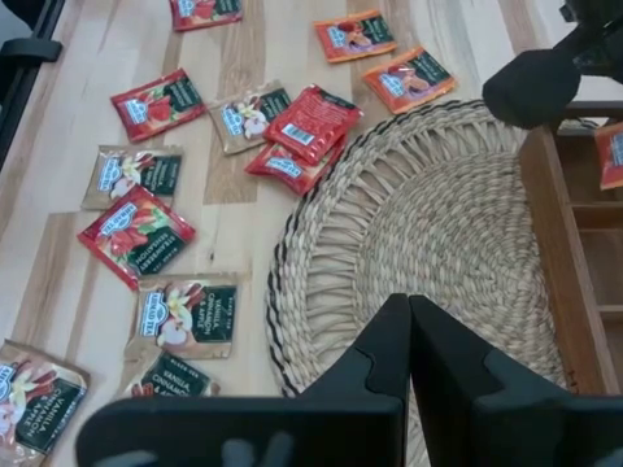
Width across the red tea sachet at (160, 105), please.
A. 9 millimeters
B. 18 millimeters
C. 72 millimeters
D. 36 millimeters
C

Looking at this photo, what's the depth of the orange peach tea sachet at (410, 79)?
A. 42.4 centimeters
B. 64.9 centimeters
A

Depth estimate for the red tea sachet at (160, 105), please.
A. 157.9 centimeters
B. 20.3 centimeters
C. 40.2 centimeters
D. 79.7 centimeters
C

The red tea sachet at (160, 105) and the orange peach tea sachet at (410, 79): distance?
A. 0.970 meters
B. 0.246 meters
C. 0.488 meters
B

